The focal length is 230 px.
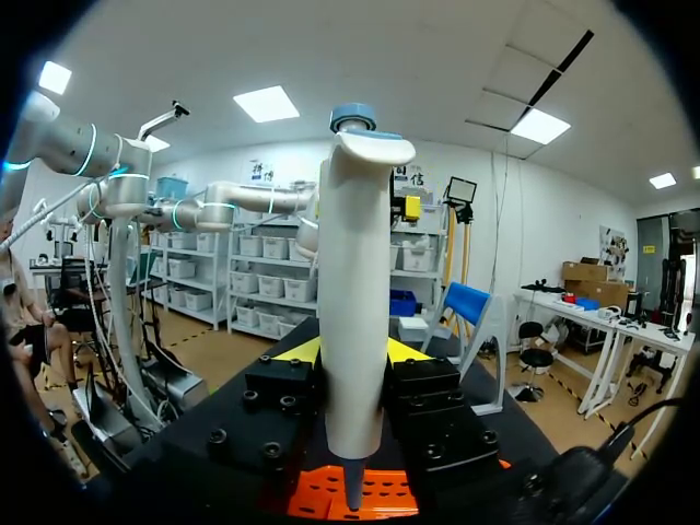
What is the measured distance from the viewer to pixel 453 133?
2.375 metres

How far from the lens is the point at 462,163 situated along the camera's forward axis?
2608 mm

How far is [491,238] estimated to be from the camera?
2.544 meters

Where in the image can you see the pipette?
(356,275)

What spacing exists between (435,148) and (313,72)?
1813mm

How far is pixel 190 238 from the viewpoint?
2.713 m

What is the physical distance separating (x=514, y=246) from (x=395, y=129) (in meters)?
2.150

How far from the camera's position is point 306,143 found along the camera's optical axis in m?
2.871

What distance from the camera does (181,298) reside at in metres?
2.601

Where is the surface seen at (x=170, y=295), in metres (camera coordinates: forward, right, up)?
(2.689, -2.858, -0.629)

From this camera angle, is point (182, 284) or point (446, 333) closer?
point (446, 333)

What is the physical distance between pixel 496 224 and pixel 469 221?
755mm

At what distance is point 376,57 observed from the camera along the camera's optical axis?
4.347ft

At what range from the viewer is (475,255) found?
2572 mm

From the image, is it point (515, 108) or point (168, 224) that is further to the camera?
point (515, 108)

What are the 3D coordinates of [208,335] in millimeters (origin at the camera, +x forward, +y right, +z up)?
(2207, -1726, -943)

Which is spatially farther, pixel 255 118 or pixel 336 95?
pixel 255 118

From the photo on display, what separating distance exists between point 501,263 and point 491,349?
3.662 feet
